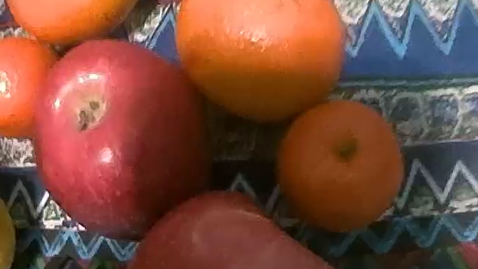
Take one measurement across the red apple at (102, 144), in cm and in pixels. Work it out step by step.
Actual size ≈ 6.2 cm
Edge pixels: (45, 187), (188, 82)
Size in the image = √((188 - 45)² + (187 - 82)²) = 177 px
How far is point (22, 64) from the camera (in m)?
0.162
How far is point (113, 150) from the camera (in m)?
0.132
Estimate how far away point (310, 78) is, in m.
0.144
